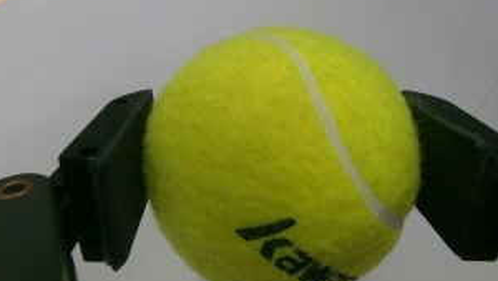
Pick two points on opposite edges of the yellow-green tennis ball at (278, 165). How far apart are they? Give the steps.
True size: about 6.7 cm
Edge pixels: (145, 165), (417, 165)
Apparent size = 417 - 145 = 272 px
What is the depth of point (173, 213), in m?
0.086
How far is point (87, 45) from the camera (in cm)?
25.1
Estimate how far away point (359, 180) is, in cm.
7.5
